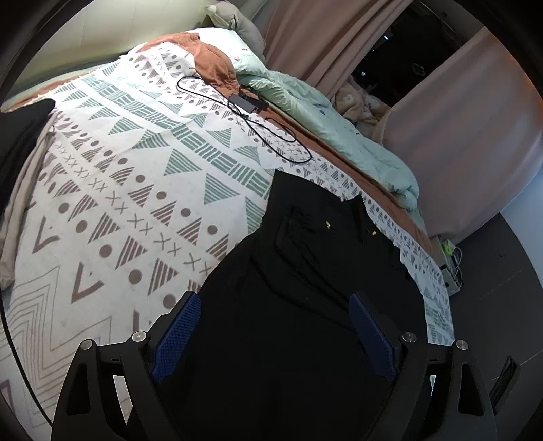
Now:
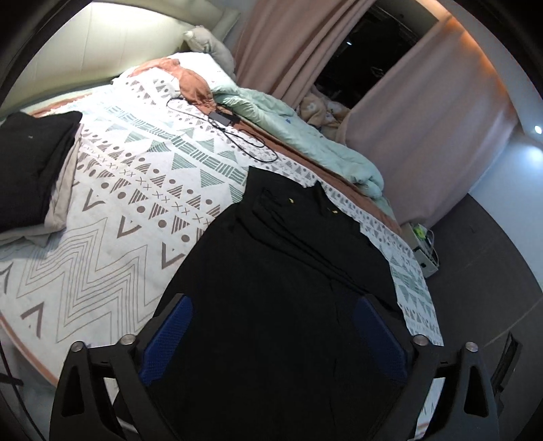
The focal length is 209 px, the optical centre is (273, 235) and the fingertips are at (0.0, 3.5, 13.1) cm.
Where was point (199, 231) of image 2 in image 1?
[192, 287]
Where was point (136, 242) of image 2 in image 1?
[96, 310]
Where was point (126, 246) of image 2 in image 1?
[84, 318]
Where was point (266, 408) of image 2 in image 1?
out of view
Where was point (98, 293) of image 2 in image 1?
[58, 382]
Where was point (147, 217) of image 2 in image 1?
[114, 265]
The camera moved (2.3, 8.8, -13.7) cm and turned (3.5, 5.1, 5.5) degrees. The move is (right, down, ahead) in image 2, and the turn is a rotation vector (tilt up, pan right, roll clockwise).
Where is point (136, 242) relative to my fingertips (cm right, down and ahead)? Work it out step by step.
In image 1: (96, 310)
Lens distortion: too large to triangulate
Depth by eye ≈ 25.6 cm
Right of the camera ≈ -19.9 cm
Down from the camera ≈ 0.9 cm
From the fingertips = (right, down, depth) - fingertips = (-19.9, 0.9, 25.6) - (0.0, 3.5, 13.1) = (-19.9, -2.6, 12.5) cm
Between the fingers? no
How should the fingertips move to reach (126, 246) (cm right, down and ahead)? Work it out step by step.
In image 1: (84, 318)
Lens distortion: too large to triangulate
Depth by eye ≈ 24.2 cm
Right of the camera ≈ -20.8 cm
Down from the camera ≈ 1.6 cm
From the fingertips = (right, down, depth) - fingertips = (-20.8, 1.6, 24.2) - (0.0, 3.5, 13.1) = (-20.8, -1.9, 11.1) cm
Between the fingers? no
